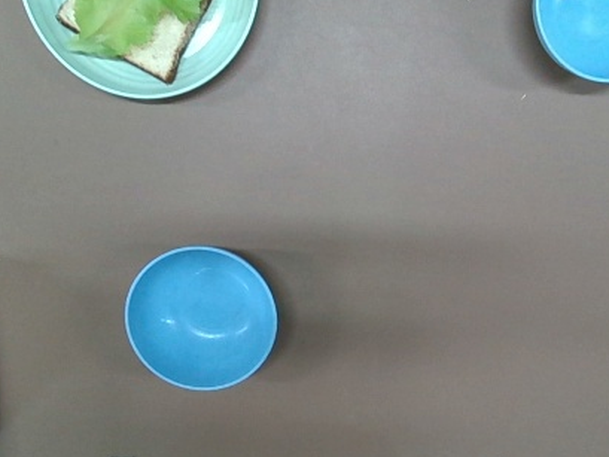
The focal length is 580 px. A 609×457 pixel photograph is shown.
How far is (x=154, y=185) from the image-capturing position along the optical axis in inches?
21.57

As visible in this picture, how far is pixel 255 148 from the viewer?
53.8 cm

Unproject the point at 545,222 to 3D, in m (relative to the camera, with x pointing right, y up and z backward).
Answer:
(0.230, 0.006, -0.534)

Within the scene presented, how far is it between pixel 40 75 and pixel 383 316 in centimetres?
38.2

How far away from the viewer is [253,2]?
0.500 m

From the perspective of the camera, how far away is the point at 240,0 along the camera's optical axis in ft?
1.669

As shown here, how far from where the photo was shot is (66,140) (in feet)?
1.787

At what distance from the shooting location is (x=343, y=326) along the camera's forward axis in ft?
1.844

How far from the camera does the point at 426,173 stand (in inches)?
20.97

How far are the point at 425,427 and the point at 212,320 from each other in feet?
0.794

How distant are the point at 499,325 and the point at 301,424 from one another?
0.224m

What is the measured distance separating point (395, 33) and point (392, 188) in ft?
0.450

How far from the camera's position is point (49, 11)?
1.672 ft

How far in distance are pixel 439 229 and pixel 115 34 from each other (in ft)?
1.085

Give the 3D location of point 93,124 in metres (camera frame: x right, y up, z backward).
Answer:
(-0.190, 0.094, -0.541)

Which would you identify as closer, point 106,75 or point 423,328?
point 106,75

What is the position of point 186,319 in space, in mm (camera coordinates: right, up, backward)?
(-111, -87, -556)

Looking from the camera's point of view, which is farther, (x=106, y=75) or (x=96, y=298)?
(x=96, y=298)

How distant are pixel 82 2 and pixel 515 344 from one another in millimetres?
496

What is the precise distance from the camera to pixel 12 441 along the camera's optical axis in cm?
60.0

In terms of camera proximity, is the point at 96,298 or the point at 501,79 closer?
the point at 501,79
